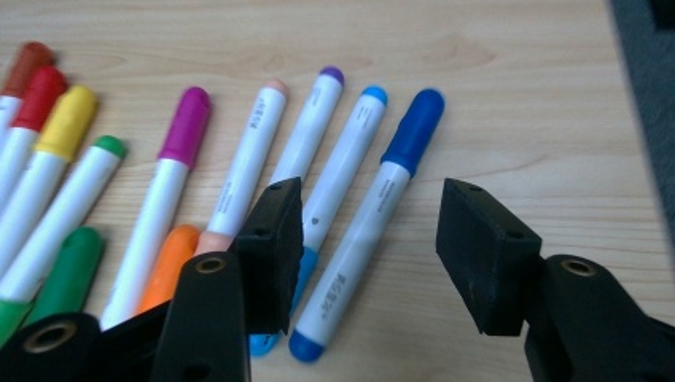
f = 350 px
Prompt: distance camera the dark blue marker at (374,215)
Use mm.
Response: about 149 millimeters

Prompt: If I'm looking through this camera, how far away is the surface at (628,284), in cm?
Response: about 13.7 centimeters

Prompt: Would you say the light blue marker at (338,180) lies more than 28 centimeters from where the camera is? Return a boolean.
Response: false

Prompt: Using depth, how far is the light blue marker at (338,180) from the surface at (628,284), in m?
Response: about 0.125 meters

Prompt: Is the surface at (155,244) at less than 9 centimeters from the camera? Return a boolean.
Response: false

